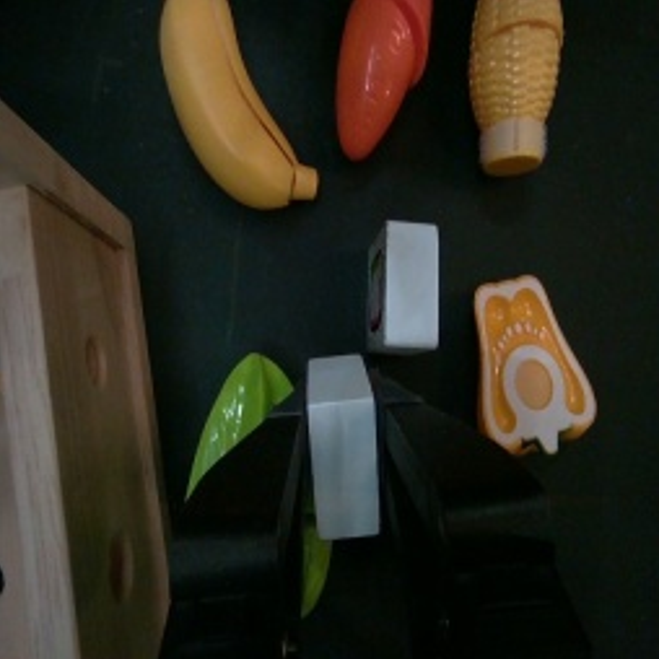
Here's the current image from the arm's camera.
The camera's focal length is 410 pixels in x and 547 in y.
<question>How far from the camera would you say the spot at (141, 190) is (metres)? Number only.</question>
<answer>0.176</answer>
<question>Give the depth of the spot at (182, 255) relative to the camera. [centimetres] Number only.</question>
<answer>17.5</answer>
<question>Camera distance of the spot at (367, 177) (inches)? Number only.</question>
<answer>7.2</answer>
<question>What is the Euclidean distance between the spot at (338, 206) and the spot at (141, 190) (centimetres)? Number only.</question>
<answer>8.6</answer>
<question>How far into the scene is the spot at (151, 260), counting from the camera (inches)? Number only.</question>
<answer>6.9</answer>
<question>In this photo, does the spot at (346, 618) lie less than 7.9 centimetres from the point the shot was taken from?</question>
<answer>No</answer>
